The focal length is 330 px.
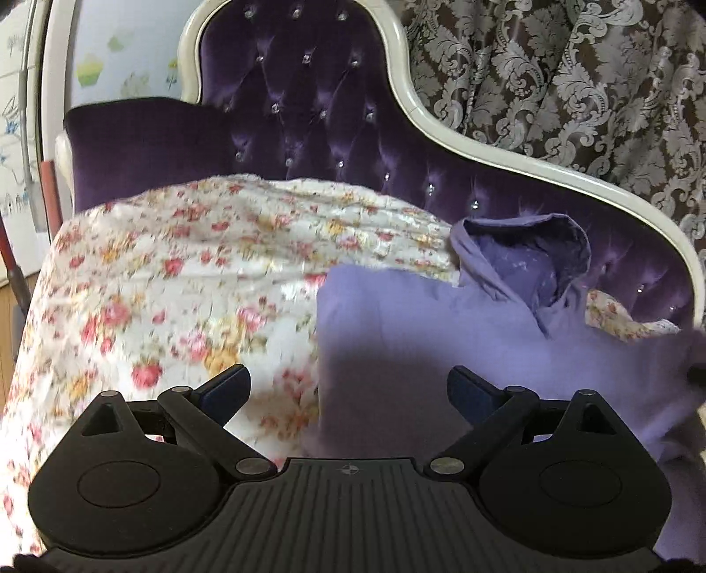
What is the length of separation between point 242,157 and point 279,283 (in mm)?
481

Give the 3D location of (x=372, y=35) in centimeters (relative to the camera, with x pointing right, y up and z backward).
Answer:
(4.8, 54.0, -53.0)

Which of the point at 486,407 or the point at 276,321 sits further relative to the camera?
the point at 276,321

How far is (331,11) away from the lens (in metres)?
0.504

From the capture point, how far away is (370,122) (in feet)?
1.969

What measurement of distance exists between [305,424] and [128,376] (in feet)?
0.435

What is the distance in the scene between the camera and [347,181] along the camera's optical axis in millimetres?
655

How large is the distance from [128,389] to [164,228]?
0.245m

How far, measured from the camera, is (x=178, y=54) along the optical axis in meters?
0.484

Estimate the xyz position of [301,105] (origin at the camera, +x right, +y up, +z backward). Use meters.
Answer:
(-0.098, 0.390, -0.595)

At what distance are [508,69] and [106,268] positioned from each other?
70.5 cm

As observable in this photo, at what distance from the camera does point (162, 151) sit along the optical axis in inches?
18.85

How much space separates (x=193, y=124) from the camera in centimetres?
52.3

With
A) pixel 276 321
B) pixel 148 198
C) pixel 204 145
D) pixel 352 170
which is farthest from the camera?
pixel 352 170

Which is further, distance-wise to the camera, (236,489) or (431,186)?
(431,186)

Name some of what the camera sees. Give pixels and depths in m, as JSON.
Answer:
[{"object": "floral sheet", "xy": [176, 273], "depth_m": 0.276}, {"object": "patterned curtain", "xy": [573, 66], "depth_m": 0.366}, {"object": "purple tufted sofa", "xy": [308, 102], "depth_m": 0.592}, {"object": "purple cushion", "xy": [141, 149], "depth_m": 0.447}]

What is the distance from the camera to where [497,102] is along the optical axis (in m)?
0.501

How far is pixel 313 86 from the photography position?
57.5 cm
